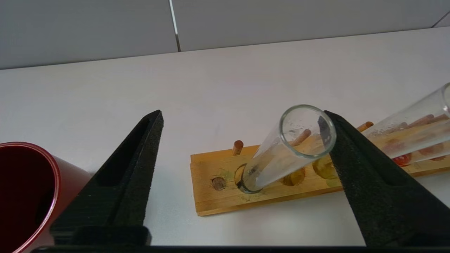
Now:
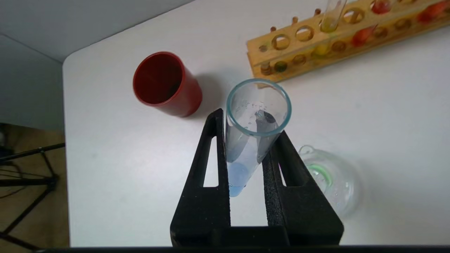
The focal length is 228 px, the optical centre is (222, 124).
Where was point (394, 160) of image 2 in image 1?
out of view
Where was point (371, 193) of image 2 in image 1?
out of view
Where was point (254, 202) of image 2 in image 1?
out of view
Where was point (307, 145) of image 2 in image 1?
out of view
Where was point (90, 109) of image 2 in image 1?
out of view
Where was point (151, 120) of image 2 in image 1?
out of view
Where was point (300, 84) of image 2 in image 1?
[262, 218]
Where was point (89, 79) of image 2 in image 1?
out of view
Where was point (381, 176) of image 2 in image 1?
out of view
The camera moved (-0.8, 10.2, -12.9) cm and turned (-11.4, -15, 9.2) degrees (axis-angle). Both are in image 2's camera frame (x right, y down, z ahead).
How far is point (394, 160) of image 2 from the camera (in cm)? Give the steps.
Same point in image 1: out of view, so can't triangulate
Depth by eye ≈ 30.3 cm
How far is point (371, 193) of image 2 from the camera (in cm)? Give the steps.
Same point in image 1: out of view, so can't triangulate
Depth by eye ≈ 30.1 cm
